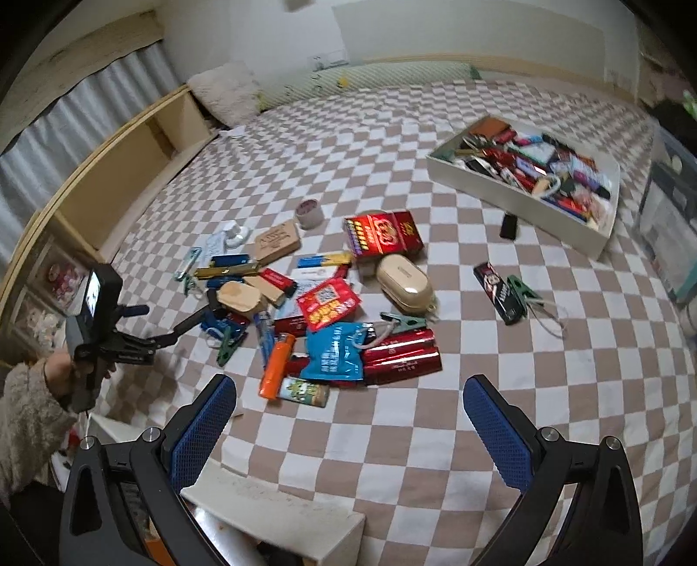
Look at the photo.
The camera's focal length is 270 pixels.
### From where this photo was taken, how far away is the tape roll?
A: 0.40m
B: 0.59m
A: 0.40m

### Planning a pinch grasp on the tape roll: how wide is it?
0.04m

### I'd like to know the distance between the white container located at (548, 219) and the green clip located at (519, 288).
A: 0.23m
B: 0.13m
B: 0.13m

